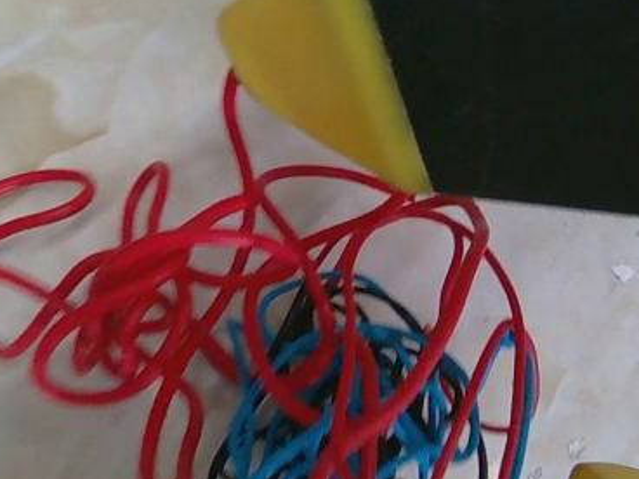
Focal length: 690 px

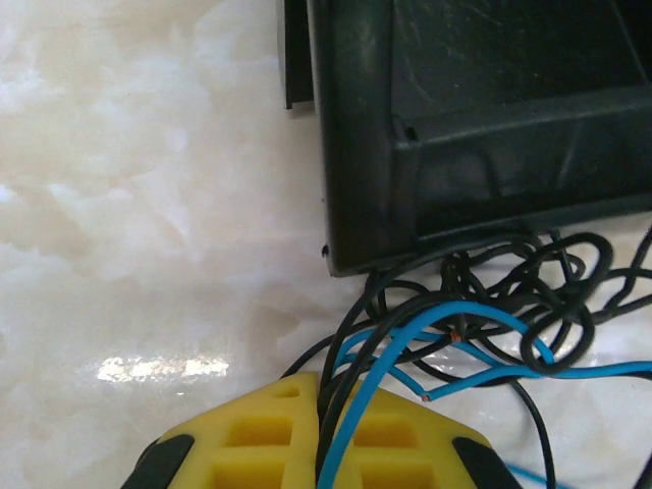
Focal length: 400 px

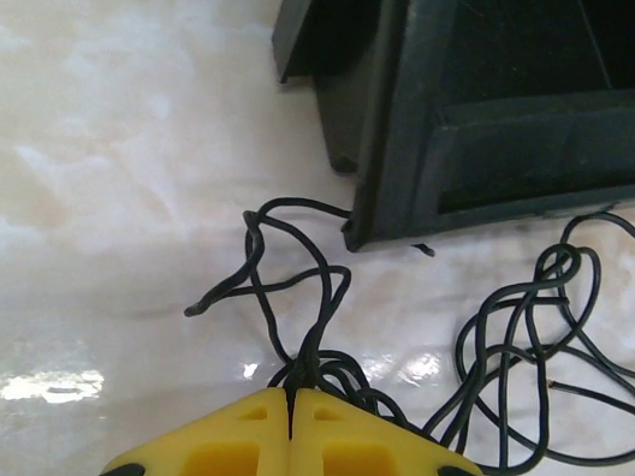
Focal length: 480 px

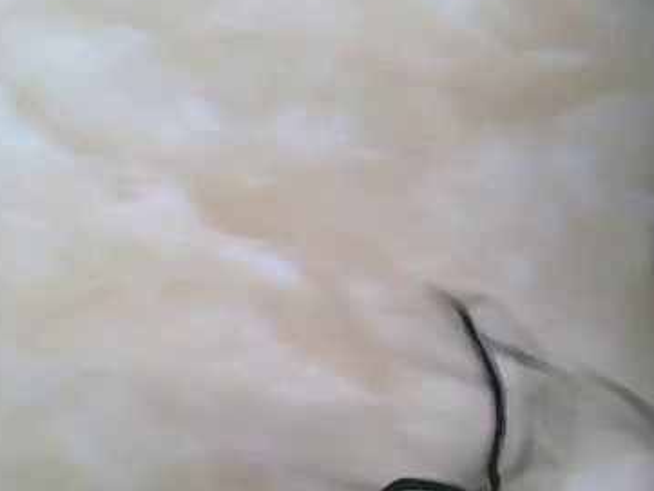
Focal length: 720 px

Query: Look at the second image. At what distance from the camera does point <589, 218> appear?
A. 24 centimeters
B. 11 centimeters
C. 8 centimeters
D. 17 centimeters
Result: C
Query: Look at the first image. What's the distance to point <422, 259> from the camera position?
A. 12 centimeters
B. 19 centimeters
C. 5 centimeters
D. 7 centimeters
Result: B
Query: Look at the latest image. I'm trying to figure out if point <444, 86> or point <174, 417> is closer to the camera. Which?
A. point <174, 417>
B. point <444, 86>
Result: A
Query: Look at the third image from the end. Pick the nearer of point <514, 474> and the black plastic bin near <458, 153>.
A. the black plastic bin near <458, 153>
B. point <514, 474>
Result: A
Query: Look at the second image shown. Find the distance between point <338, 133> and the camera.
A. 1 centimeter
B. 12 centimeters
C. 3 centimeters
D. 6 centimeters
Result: D
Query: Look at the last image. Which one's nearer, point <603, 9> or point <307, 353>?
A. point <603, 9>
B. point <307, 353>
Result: B
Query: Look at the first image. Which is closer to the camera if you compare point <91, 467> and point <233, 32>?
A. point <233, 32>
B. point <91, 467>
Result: A
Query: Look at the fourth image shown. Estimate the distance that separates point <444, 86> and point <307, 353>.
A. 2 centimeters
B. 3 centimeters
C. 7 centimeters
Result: C
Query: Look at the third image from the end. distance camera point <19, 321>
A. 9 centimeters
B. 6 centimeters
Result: A
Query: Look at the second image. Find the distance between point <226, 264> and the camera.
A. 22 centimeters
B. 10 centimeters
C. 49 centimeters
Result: B
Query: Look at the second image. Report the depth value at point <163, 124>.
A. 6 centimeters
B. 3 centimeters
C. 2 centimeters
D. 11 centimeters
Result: D
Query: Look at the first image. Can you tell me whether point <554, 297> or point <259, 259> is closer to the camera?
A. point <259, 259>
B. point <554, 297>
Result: A
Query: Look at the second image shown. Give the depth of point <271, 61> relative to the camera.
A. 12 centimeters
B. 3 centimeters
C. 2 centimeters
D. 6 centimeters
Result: A
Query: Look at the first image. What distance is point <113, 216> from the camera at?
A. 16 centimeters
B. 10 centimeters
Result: A
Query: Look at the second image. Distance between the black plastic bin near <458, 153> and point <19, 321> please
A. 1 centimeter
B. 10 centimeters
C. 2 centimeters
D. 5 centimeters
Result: B
